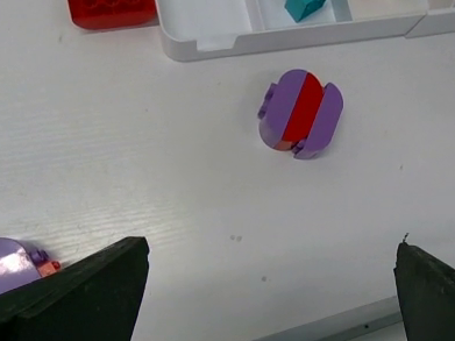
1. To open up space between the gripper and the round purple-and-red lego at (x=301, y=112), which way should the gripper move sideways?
left
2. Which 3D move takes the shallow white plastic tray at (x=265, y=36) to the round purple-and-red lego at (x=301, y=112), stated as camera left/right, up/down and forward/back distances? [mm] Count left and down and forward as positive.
-29, 63, -5
